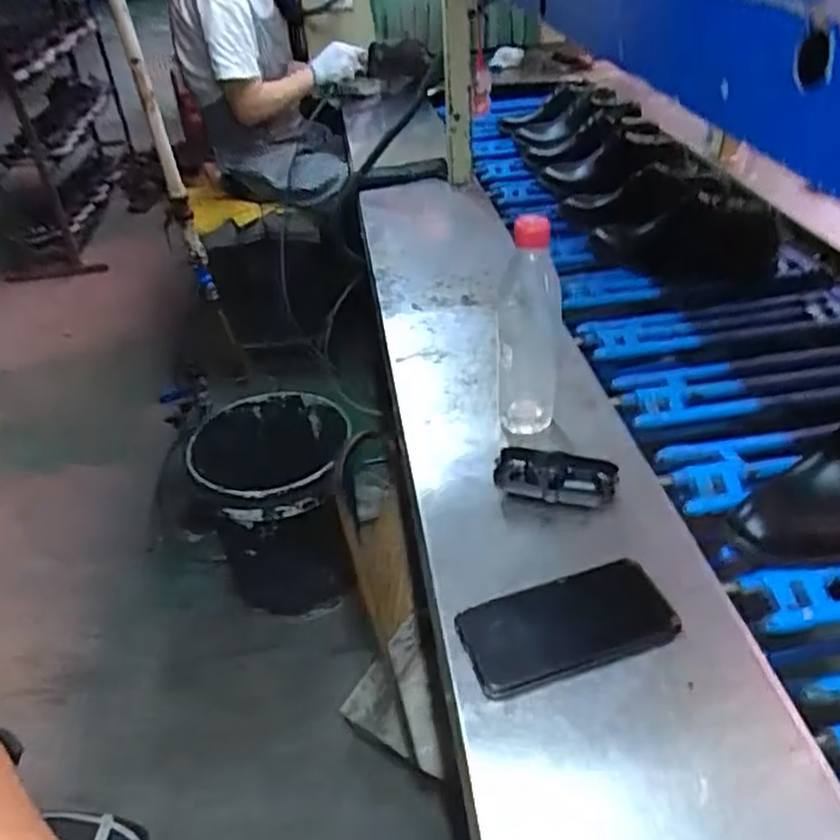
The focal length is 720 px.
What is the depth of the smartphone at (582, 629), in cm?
56.0
